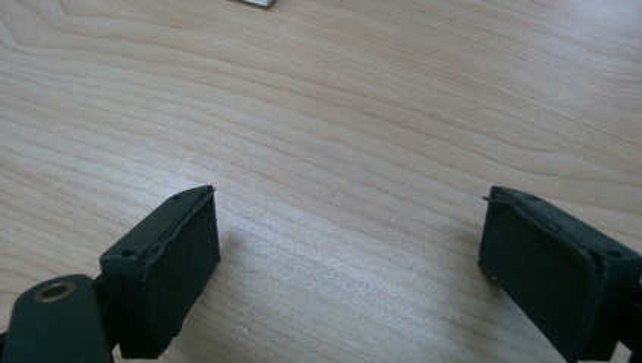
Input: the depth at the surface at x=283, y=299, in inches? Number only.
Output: 4.1
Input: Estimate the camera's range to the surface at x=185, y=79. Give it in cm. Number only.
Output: 14.0
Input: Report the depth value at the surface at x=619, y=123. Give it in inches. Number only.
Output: 5.1
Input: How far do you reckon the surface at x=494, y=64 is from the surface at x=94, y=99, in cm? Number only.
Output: 17.0
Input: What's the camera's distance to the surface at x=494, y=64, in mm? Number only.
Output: 143
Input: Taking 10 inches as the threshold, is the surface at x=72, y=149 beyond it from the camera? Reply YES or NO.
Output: NO
